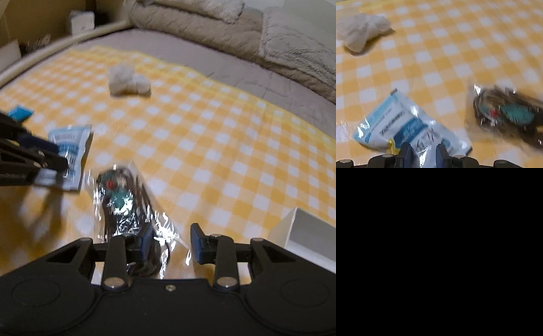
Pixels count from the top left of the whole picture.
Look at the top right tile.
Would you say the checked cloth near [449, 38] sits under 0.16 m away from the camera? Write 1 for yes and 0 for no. 0
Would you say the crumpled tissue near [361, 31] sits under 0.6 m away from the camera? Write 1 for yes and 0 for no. 1
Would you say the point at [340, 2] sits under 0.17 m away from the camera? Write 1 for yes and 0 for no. 0
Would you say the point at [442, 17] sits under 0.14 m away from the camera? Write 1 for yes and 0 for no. 0
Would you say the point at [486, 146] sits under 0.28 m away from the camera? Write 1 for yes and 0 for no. 1
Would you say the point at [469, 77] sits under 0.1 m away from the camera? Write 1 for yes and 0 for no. 0
